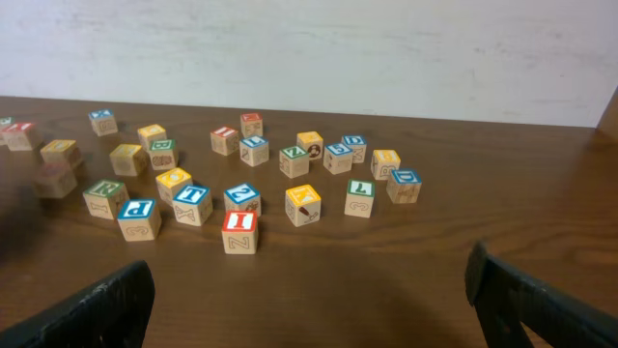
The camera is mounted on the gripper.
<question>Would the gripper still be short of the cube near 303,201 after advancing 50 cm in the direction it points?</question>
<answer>nope</answer>
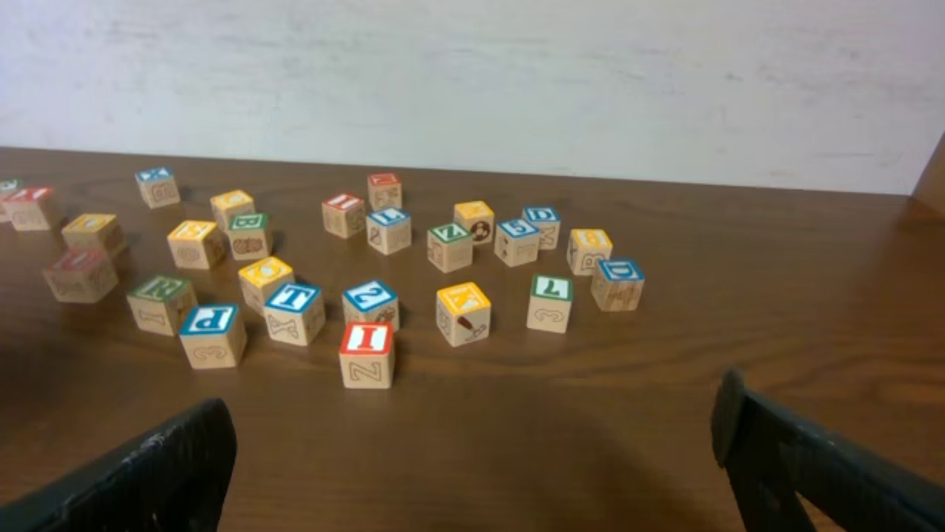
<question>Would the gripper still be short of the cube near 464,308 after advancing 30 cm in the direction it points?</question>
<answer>nope</answer>
